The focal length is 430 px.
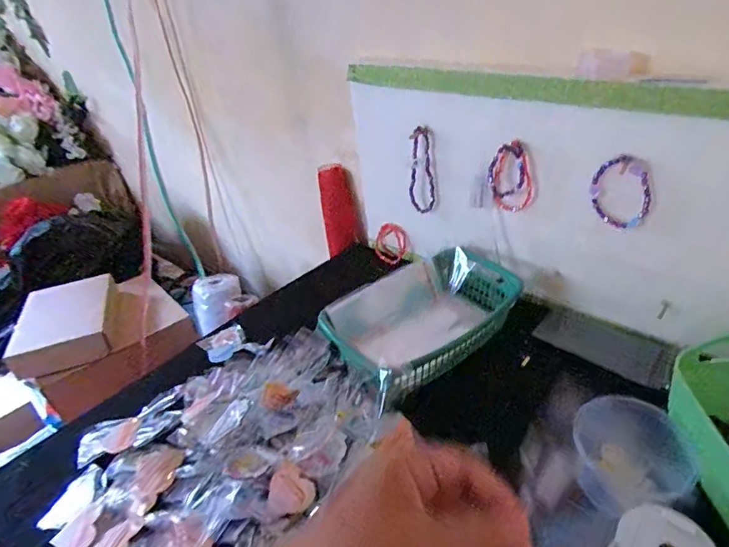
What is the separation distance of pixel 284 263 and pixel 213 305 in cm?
45.2

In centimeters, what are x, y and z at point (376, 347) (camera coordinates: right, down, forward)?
(1.7, 9.3, 54.6)

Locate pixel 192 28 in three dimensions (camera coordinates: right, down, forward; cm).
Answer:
(-34.7, -50.1, 93.1)

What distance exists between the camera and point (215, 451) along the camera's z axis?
1.413 ft

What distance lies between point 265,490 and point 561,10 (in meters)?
1.126

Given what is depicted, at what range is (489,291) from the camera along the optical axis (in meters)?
0.589

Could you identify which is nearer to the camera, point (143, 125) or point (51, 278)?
point (143, 125)

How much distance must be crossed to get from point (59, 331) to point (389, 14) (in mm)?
925

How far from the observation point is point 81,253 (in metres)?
1.215

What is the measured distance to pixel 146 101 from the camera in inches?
36.28

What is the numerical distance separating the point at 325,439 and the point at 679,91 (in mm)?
469

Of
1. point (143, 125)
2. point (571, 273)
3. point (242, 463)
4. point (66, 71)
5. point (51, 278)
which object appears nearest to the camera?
point (242, 463)

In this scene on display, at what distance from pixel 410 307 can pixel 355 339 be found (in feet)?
0.292

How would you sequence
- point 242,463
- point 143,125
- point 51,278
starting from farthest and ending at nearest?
point 51,278, point 143,125, point 242,463

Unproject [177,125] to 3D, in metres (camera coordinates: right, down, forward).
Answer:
(-0.394, -0.317, 0.977)

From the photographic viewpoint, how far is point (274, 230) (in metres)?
1.265

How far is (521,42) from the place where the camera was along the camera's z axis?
1003 millimetres

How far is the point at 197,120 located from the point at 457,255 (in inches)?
27.40

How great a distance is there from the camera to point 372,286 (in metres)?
0.563

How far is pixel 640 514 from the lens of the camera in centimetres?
30.9

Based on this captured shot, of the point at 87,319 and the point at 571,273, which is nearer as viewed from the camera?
the point at 571,273

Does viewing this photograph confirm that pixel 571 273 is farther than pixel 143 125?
No

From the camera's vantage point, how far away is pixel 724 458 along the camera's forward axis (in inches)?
12.21
